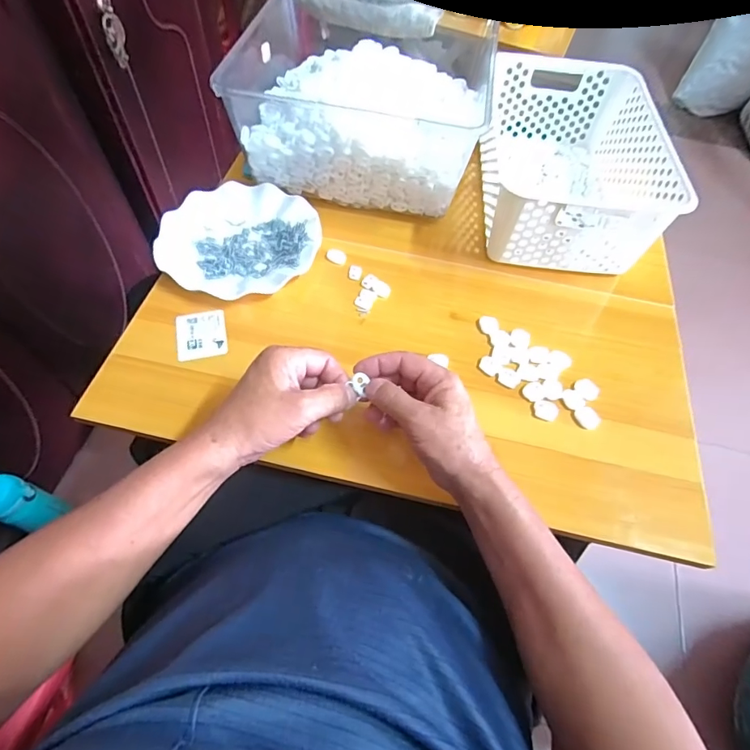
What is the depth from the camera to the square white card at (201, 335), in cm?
48.3
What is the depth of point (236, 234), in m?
0.530
